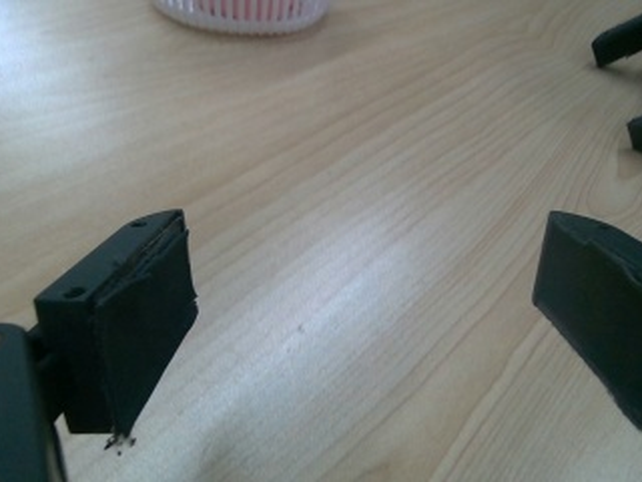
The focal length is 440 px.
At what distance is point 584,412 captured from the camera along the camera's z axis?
155 mm

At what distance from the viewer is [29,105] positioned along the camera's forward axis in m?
0.217

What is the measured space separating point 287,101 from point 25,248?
0.145 m

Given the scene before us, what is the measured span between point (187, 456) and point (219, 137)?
146mm

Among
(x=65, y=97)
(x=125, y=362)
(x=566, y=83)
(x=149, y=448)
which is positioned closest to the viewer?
(x=125, y=362)

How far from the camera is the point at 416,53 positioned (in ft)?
0.963

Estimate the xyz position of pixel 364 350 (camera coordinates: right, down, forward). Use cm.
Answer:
(1.6, 4.0, 16.1)

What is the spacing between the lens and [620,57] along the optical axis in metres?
0.306

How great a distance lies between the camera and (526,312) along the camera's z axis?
0.178 m

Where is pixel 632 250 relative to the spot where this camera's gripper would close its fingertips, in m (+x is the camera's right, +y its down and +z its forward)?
(0.044, -0.005, -0.033)

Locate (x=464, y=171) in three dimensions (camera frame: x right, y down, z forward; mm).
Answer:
(76, -36, 225)

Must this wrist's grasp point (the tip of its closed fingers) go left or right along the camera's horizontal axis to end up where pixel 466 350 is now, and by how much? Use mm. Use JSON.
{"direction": "right", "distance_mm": 41}

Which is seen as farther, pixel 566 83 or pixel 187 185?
pixel 566 83

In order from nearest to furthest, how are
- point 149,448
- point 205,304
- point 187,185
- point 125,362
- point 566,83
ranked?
point 125,362
point 149,448
point 205,304
point 187,185
point 566,83

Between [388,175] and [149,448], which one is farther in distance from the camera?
[388,175]

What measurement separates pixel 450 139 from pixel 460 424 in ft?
0.504

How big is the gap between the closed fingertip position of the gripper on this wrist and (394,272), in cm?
7.3

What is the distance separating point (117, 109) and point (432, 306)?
7.15 inches

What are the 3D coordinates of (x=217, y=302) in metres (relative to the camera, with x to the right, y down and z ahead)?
(-0.039, 0.023, 0.165)

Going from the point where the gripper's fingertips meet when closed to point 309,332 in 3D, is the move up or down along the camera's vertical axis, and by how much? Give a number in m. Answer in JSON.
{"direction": "down", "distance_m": 0.028}

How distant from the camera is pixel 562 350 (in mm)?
169

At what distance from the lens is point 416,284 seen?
0.592 feet

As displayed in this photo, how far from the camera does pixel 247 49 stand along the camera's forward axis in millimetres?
270

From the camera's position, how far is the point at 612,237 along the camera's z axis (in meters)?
0.084

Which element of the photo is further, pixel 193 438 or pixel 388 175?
pixel 388 175

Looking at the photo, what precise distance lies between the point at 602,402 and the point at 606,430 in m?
0.010

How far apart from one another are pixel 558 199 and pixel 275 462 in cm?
18.6
